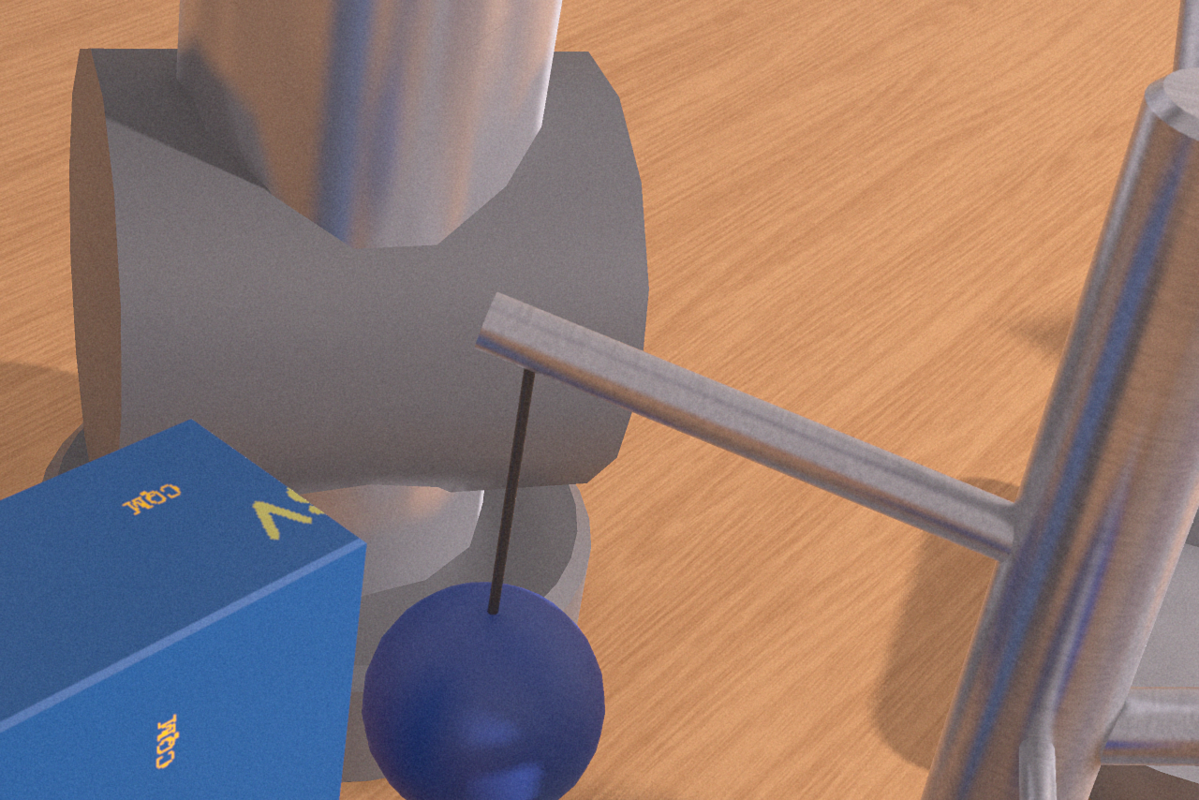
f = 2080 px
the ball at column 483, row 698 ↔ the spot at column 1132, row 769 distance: 21.1 cm
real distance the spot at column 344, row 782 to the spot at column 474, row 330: 11.5 cm
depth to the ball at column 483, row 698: 34.5 cm
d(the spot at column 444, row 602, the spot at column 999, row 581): 9.5 cm
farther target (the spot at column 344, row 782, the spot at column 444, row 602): the spot at column 344, row 782
